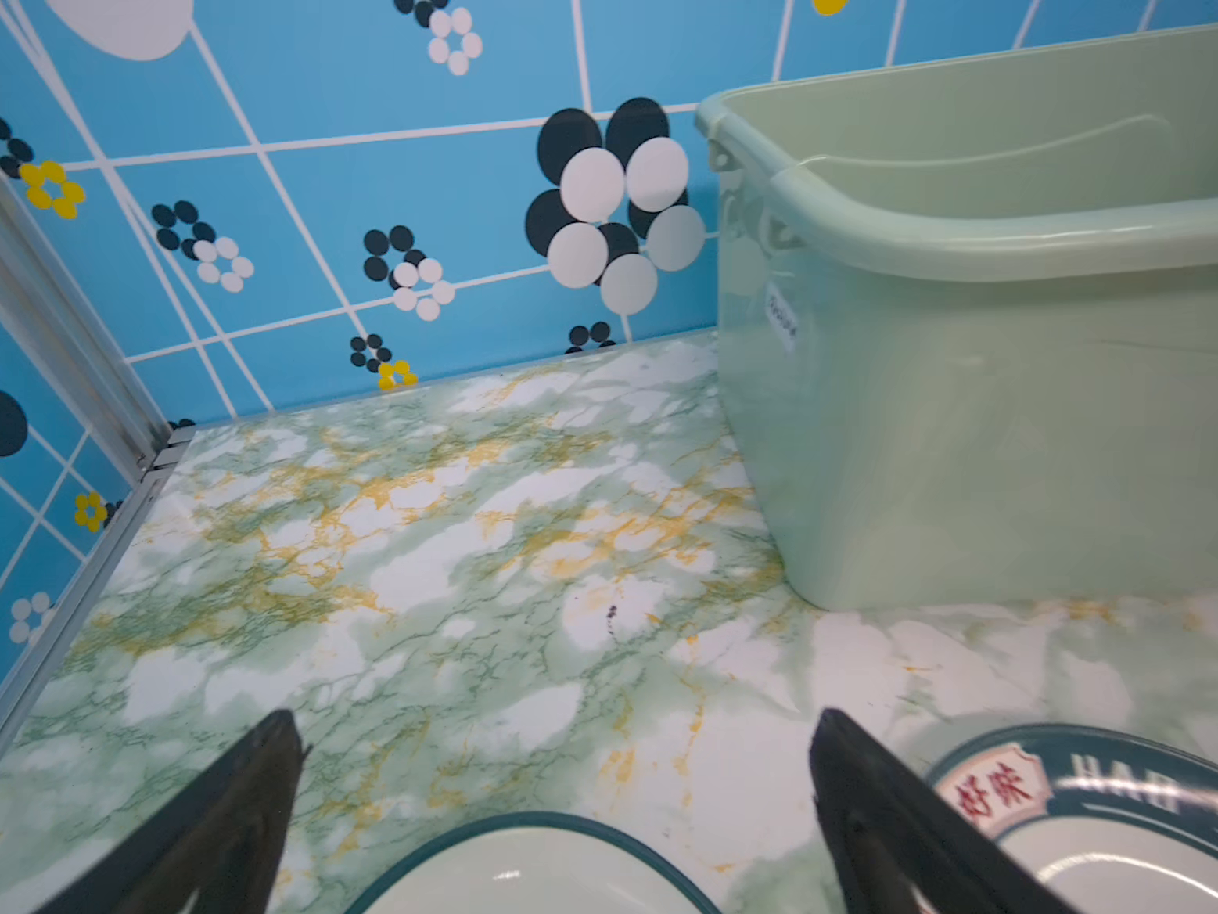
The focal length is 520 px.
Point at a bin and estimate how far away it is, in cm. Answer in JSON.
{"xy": [997, 226], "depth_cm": 14.3}
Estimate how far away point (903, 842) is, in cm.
7.1
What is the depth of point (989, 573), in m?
0.247
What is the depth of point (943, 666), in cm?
24.2
